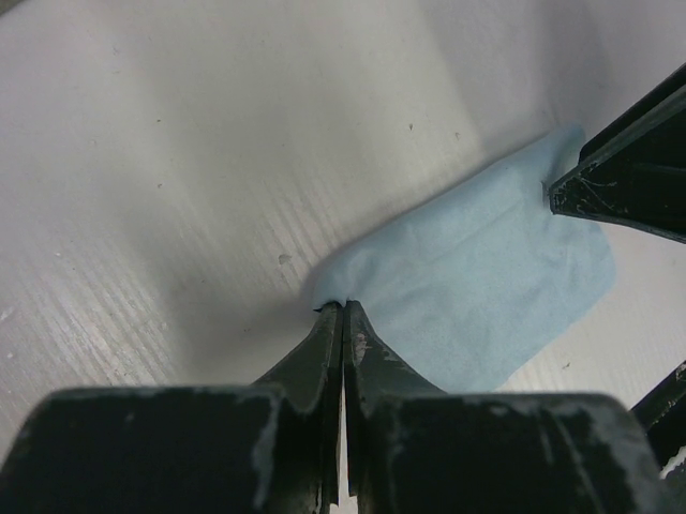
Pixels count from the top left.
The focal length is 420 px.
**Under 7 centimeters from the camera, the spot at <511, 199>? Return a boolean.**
false

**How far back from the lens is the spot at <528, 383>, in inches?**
~7.3 inches

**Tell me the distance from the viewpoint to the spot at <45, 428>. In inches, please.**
~1.3 inches

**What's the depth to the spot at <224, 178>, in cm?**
~13.8 centimeters

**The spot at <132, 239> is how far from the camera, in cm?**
~12.9 centimeters

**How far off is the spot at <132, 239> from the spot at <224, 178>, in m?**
~0.034 meters

